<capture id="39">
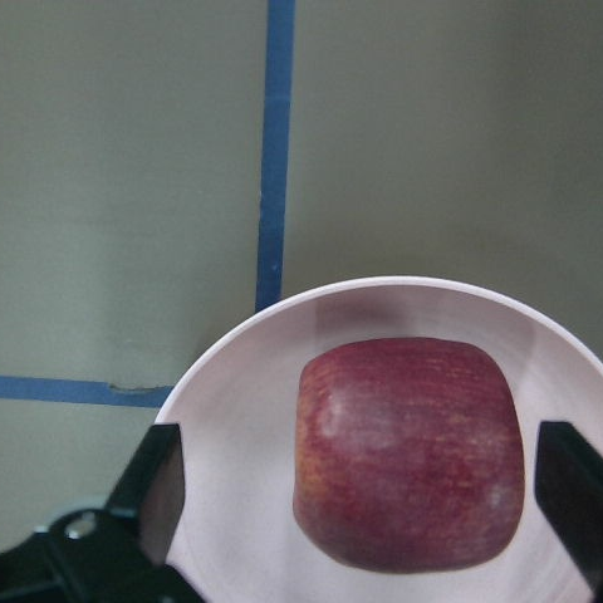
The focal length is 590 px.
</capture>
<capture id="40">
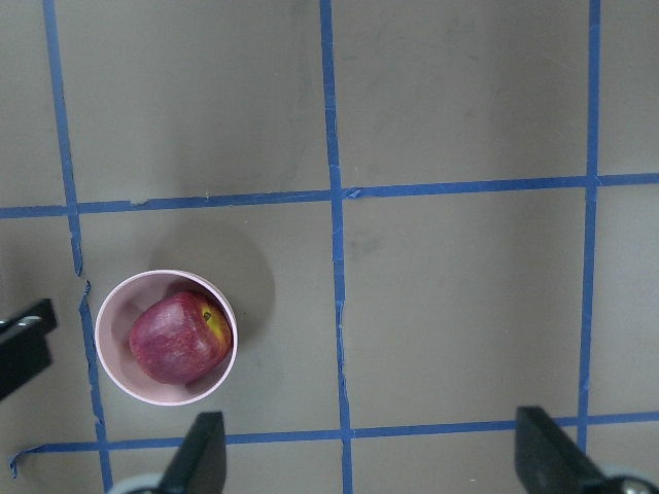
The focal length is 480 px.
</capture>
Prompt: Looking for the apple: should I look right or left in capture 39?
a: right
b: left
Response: a: right

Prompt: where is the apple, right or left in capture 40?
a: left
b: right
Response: a: left

